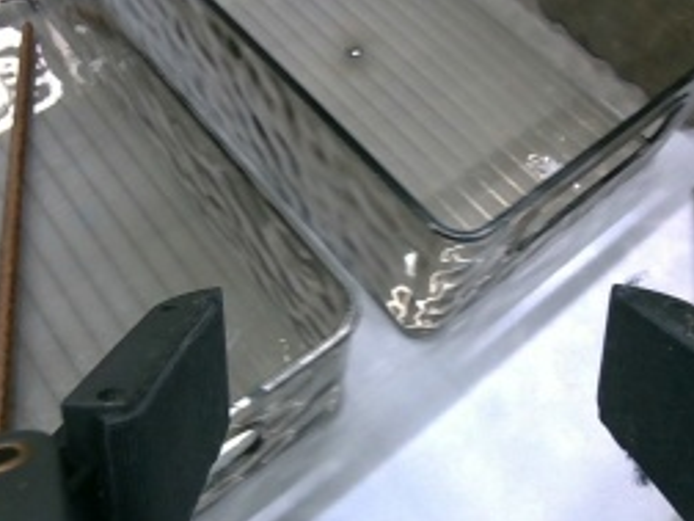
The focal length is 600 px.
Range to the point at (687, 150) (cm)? Around 27.0 cm
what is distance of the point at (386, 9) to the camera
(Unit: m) Around 0.306 m
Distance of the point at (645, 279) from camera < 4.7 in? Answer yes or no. No
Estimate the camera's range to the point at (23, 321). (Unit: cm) Around 22.1 cm
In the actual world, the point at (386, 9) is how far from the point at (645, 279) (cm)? Around 18.1 cm
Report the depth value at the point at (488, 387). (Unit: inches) Around 8.5 in
